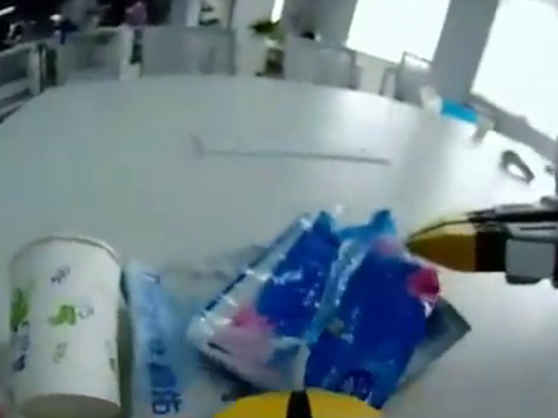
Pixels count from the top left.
less depth (the paper cup at pixel column 65, row 330 vs the white table at pixel column 157, row 160): the paper cup
closest between the spot at pixel column 380, row 37 and the pale blue wipes packet at pixel column 154, row 359: the pale blue wipes packet at pixel column 154, row 359
distance camera to the spot at pixel column 118, row 244: 23 centimetres
deeper of the spot at pixel column 188, row 49 and the spot at pixel column 554, row 241: the spot at pixel column 188, row 49
farther of the spot at pixel column 439, row 408 and the spot at pixel column 511, row 316: the spot at pixel column 511, row 316
measured depth of the spot at pixel column 455, row 183: 48 centimetres
3D distance between the pale blue wipes packet at pixel column 154, row 359 and the paper cup at pixel column 65, row 330: 5 centimetres
